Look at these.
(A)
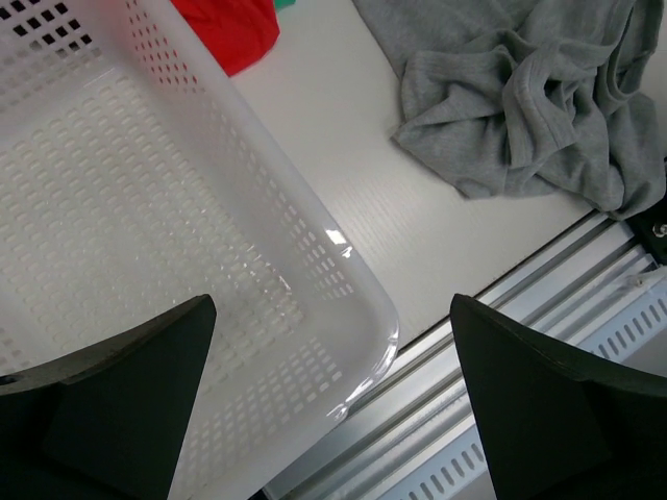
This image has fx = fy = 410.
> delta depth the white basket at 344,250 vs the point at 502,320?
13.4 cm, approximately.
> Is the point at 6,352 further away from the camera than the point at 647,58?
No.
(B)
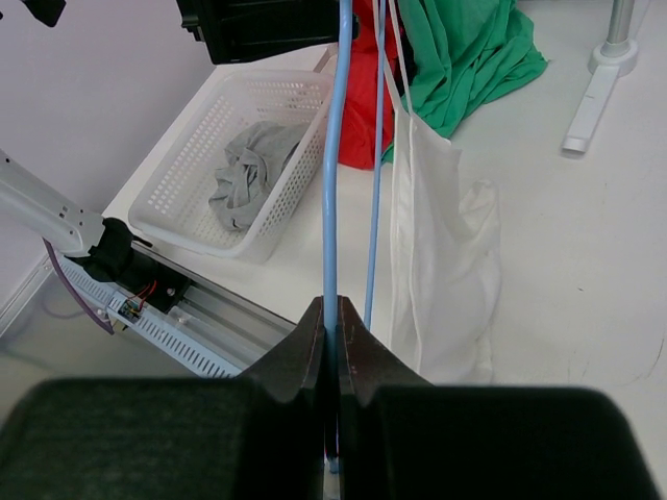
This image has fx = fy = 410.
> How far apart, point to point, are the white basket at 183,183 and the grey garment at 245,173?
It comes to 14.4 cm.
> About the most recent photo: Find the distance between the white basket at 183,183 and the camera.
73.3 cm.
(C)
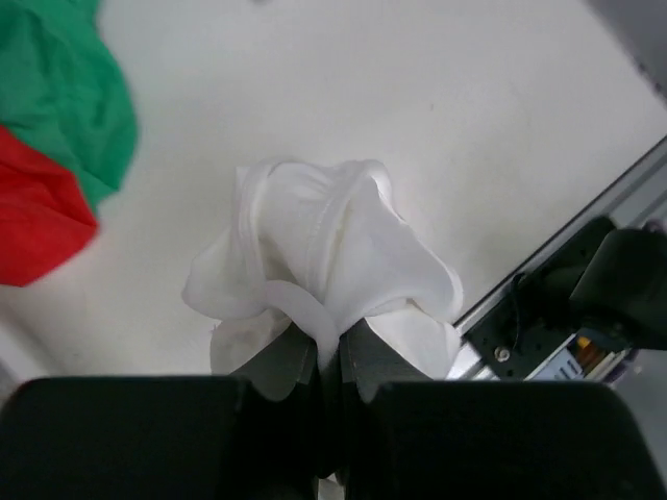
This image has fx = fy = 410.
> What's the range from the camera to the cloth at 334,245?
The depth is 12.8 cm.
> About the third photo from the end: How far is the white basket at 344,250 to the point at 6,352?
That's roughly 26.1 cm.
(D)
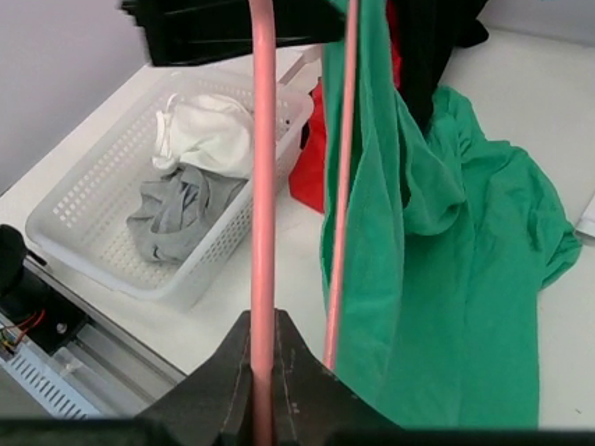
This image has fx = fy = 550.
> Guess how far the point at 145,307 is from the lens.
Depth: 69.1 cm.
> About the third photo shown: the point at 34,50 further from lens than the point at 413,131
No.
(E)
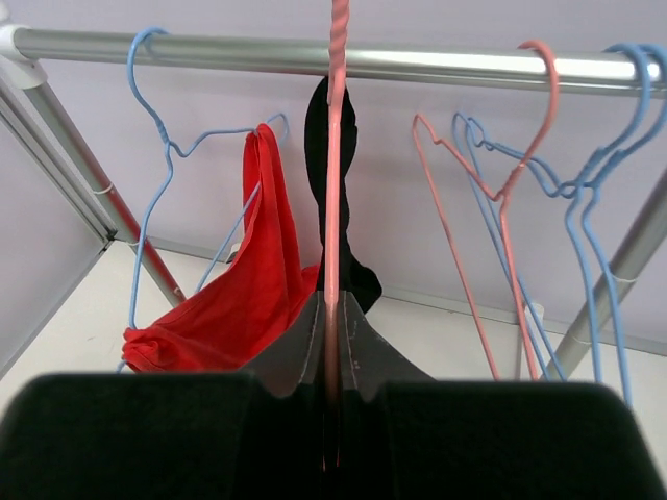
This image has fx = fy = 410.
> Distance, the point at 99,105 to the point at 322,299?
I'd say 63.2 cm.
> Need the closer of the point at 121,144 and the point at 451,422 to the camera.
I'd say the point at 451,422.
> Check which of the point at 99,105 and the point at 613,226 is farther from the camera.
The point at 99,105 is deeper.
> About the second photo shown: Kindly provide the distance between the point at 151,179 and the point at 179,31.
Best guess: 48.2 cm.
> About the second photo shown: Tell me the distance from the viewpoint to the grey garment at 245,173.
Depth: 66.4 cm.
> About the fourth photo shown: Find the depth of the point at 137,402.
Close to 60.8 cm.
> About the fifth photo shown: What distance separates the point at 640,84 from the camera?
Maybe 20.1 cm.
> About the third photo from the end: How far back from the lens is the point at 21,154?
Looks like 32.1 cm.
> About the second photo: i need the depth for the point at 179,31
95.2 cm, roughly.
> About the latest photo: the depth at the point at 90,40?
Approximately 27.8 cm.
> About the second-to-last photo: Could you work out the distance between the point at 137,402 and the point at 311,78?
Approximately 56.9 cm.
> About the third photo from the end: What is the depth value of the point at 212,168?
The camera is 38.9 cm from the point at 212,168.
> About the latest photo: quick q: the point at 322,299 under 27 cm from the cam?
Yes.
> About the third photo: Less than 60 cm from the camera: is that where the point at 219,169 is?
Yes.
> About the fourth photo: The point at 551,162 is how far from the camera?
The depth is 70.8 cm.
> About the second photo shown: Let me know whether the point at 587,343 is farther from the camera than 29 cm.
Yes.
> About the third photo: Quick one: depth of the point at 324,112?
The depth is 40.6 cm.
